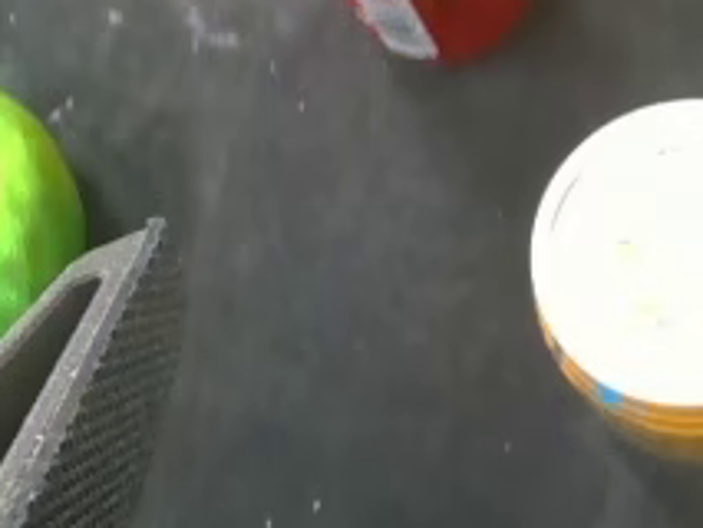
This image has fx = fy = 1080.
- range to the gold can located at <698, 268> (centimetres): 19.2
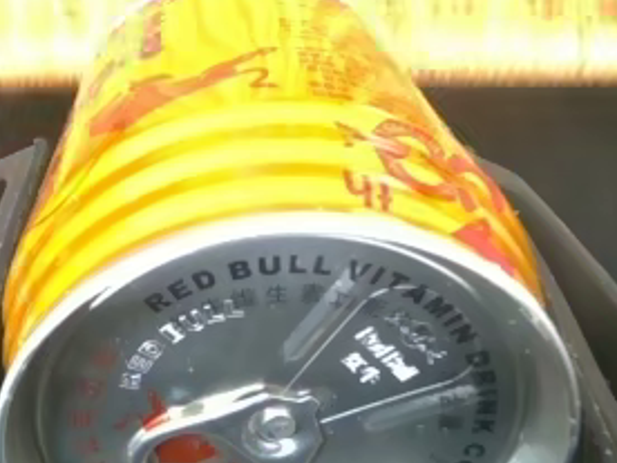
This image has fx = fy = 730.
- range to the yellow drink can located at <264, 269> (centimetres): 7.6
